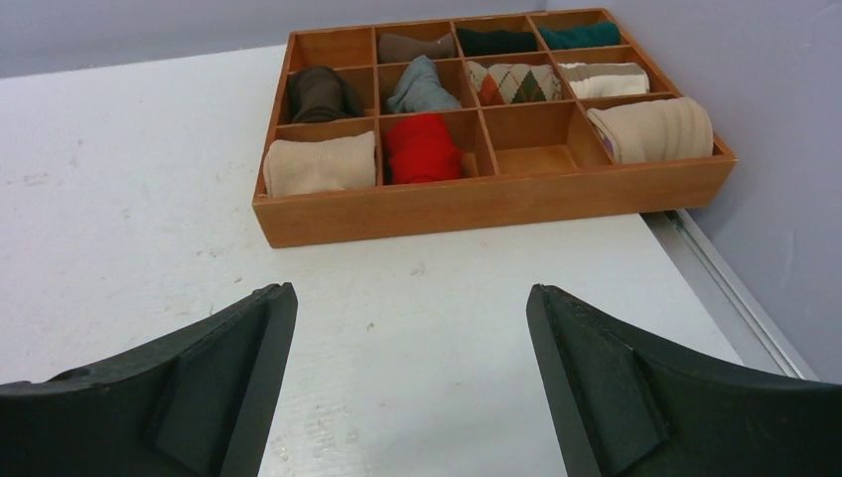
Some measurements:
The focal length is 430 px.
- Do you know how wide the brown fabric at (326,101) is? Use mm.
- 58 millimeters
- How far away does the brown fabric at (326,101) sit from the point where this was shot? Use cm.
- 37.3 centimeters
